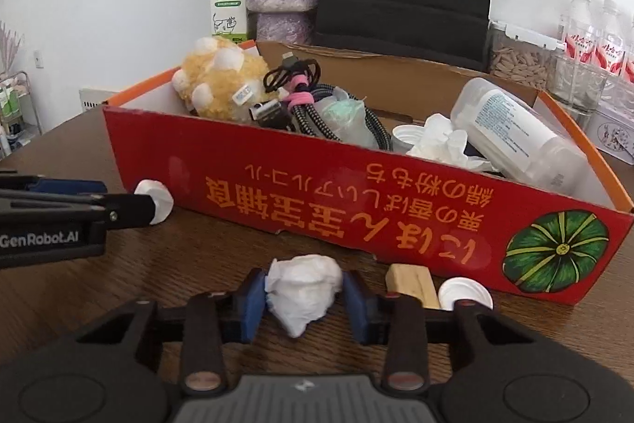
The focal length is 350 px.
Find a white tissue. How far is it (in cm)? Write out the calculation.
Position in the image: (301, 287)
Endpoints: (271, 311), (333, 259)
Size in pixels = sqrt((333 - 271)**2 + (311 - 259)**2) = 81 px
Real size ~ 3.5 cm
Distance from the camera = focal length * real size / size in pixels = 350 * 3.5 / 81 = 15.1 cm
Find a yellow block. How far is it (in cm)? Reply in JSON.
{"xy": [412, 280], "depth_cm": 16.1}
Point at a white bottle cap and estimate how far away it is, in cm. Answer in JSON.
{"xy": [458, 289], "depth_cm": 15.9}
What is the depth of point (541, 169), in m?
0.16
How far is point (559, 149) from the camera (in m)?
0.15
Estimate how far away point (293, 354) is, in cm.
14.1
